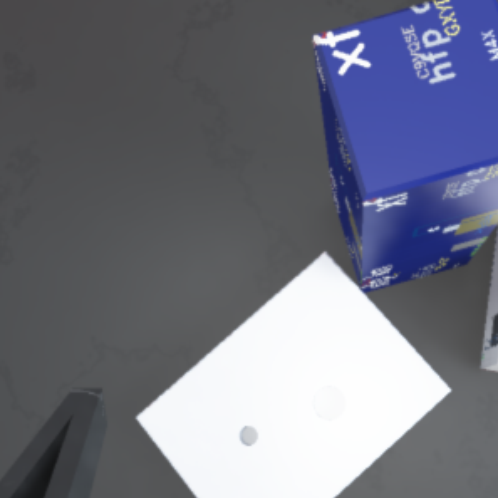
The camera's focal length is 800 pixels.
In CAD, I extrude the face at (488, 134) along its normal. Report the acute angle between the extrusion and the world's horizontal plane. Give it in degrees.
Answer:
90
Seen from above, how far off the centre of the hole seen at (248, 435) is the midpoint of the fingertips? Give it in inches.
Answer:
1
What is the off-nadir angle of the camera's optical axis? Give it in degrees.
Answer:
13
